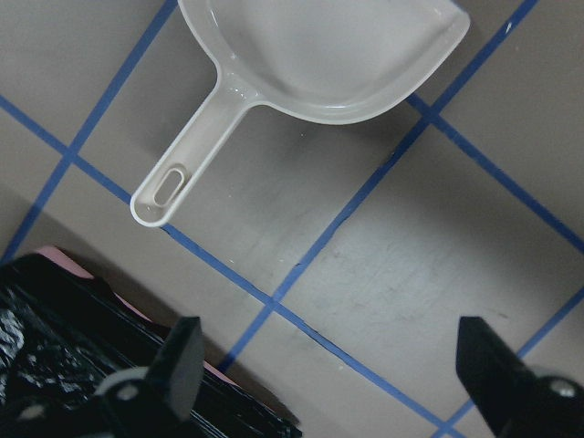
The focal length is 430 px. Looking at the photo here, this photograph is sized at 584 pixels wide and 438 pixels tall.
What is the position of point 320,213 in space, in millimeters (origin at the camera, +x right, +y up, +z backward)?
(20, 5, -408)

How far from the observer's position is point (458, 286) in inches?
16.65

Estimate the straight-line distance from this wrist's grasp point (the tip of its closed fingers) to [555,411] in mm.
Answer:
82

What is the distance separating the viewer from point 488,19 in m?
0.365

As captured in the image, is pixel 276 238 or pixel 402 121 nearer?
pixel 402 121

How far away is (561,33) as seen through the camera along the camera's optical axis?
36.6 cm

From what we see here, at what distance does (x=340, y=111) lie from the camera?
0.376 meters

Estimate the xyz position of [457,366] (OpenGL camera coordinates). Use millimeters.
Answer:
(53, -50, -143)

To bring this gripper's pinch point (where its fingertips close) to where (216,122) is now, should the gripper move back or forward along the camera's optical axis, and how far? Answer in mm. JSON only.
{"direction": "forward", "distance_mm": 161}

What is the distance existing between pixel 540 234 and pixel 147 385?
1.344 ft

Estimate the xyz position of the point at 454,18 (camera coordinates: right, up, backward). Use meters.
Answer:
(0.131, 0.168, -0.360)

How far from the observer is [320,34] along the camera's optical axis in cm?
36.5

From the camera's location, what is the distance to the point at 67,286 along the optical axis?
0.374 metres

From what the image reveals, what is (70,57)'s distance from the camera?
377 mm

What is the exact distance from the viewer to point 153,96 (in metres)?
0.384

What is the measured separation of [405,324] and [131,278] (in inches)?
11.00

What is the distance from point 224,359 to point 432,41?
1.194 ft

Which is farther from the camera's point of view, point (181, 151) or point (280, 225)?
point (280, 225)

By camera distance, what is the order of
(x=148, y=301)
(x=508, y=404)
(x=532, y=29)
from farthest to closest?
(x=148, y=301) → (x=532, y=29) → (x=508, y=404)

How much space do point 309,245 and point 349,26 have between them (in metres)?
0.199

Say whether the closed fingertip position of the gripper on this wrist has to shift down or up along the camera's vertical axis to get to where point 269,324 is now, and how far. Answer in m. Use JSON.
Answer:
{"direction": "down", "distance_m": 0.070}

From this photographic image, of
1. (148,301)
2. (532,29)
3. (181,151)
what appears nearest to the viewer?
(181,151)

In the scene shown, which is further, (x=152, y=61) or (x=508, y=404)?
(x=152, y=61)

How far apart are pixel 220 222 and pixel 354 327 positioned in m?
0.172

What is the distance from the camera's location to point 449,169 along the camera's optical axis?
1.298ft

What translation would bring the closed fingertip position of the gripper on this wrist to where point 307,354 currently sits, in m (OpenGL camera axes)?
(-0.003, -0.103, -0.285)

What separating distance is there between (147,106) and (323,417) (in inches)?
14.37
